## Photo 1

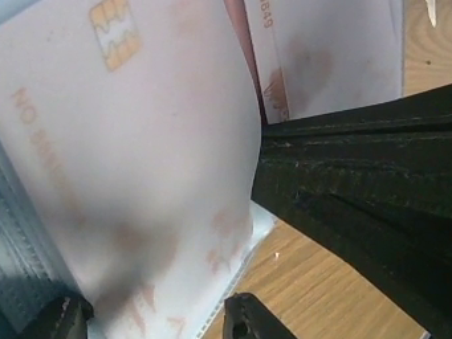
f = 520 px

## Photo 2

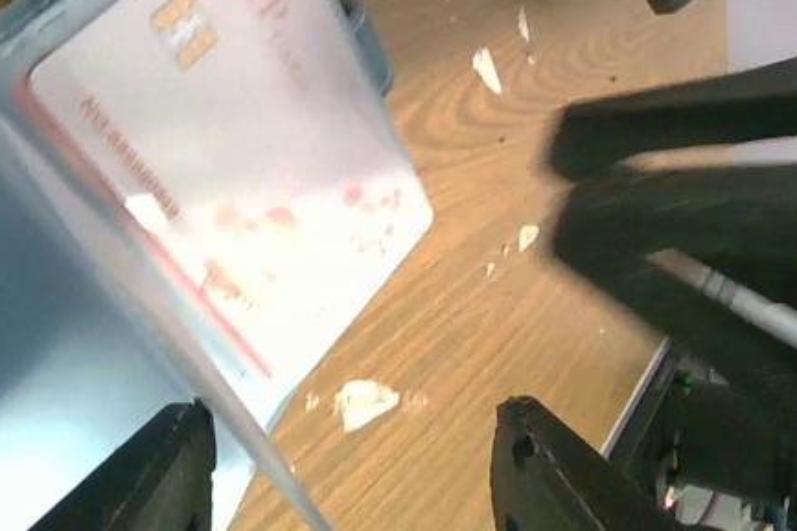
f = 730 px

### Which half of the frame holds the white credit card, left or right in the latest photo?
Left.

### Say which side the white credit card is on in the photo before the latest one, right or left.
Left.

